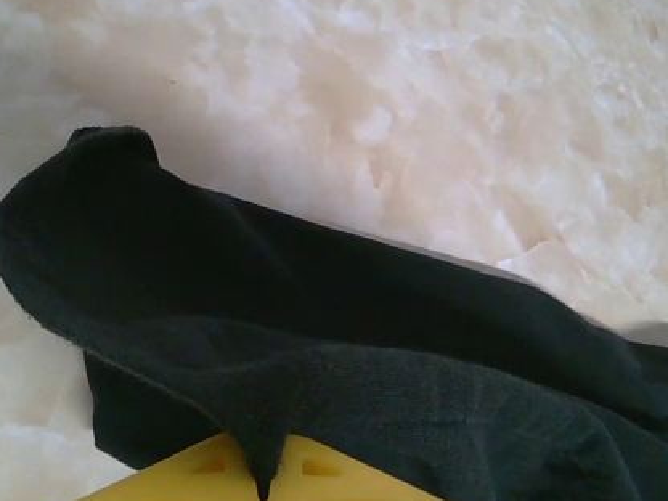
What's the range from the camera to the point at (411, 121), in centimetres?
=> 31.5 centimetres
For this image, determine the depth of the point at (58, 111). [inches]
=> 8.7 inches
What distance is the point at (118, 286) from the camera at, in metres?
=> 0.202 metres
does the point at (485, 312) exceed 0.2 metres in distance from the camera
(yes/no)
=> Yes
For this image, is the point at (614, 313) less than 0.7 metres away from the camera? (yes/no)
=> Yes
